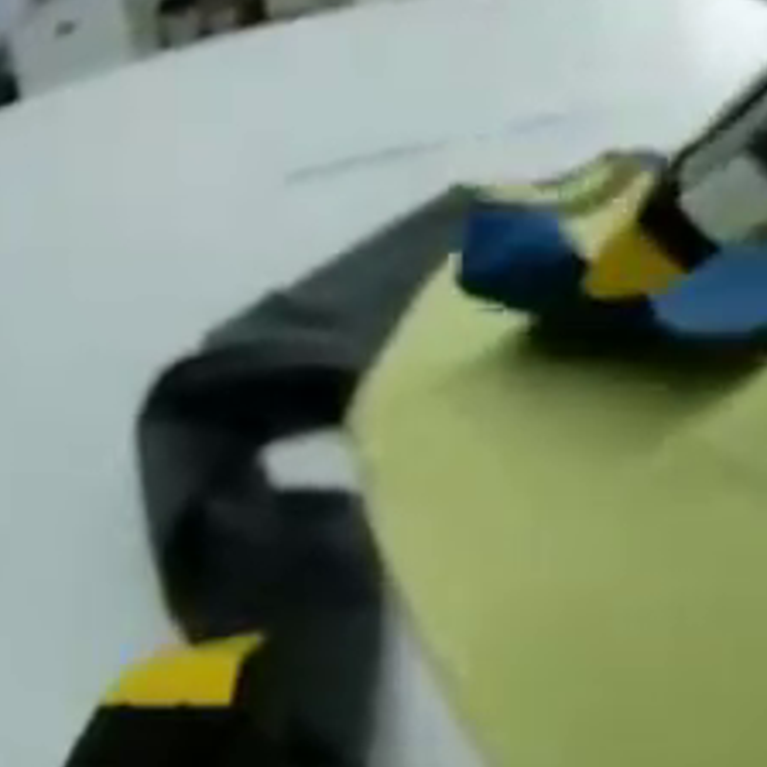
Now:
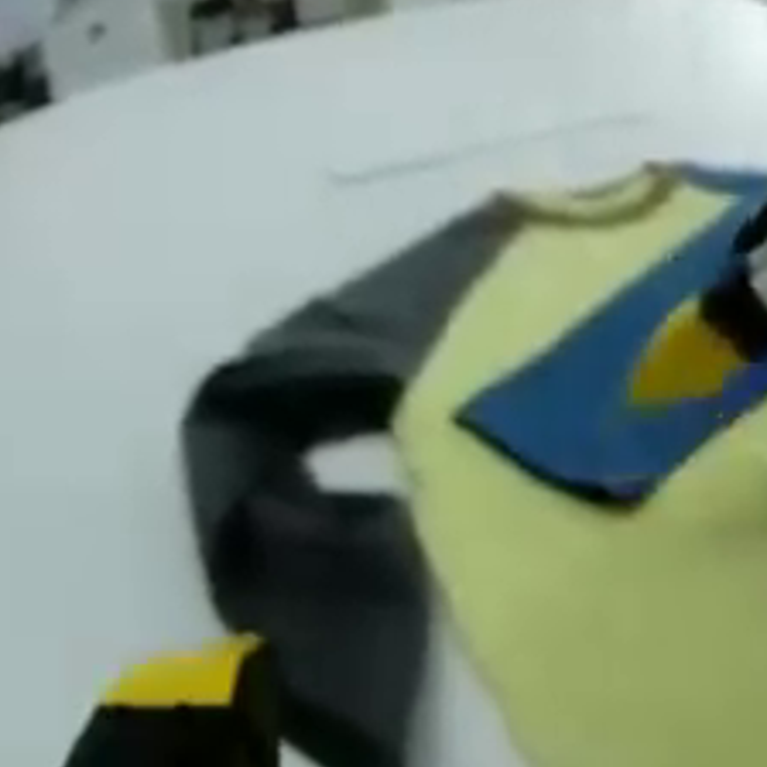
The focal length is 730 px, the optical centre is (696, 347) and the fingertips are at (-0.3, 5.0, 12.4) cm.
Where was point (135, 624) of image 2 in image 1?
[90, 630]
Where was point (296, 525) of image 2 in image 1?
[250, 524]
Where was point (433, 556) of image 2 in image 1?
[389, 553]
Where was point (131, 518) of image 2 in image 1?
[87, 520]
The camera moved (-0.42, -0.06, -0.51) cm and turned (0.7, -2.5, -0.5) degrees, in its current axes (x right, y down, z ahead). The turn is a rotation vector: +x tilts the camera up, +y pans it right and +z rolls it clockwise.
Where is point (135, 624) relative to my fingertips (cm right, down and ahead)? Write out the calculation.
In image 1: (90, 630)
Lens distortion: too large to triangulate
Estimated depth ~ 19.4 cm
Right of the camera ~ -20.6 cm
Down from the camera ~ 10.2 cm
From the fingertips = (right, down, depth) - fingertips = (-20.6, 10.2, 19.4) - (-0.3, 5.0, 12.4) = (-20.3, 5.2, 7.0) cm
Would closing now pinch that exact spot? no
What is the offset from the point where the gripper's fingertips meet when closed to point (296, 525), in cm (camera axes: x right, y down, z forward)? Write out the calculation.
In image 1: (250, 524)
Lens distortion: too large to triangulate
Estimated depth ~ 22.1 cm
Right of the camera ~ -13.9 cm
Down from the camera ~ 6.2 cm
From the fingertips = (right, down, depth) - fingertips = (-13.9, 6.2, 22.1) - (-0.3, 5.0, 12.4) = (-13.6, 1.2, 9.7) cm
Would closing now pinch that exact spot? no
